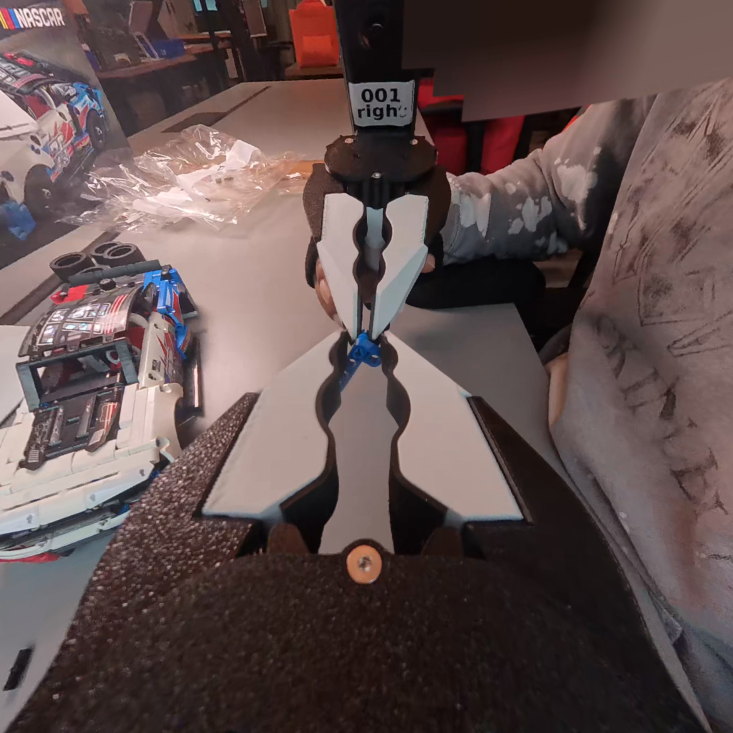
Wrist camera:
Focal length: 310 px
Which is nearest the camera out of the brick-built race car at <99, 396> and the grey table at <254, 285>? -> Should be the brick-built race car.
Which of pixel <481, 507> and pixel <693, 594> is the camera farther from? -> That would be pixel <693, 594>.
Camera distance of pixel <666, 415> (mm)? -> The depth is 170mm.
